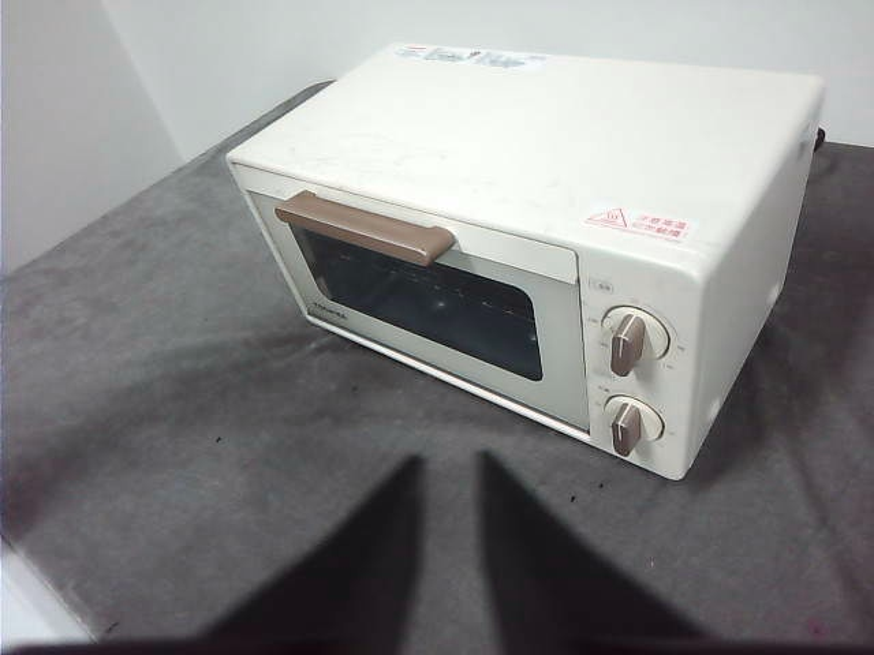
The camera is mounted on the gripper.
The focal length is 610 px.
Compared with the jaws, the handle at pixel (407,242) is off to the left.
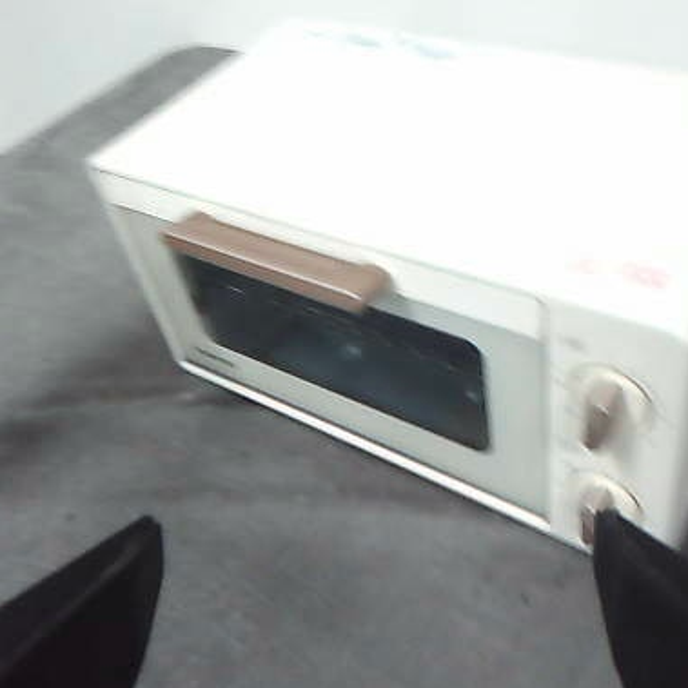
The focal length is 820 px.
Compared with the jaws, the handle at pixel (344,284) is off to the left.
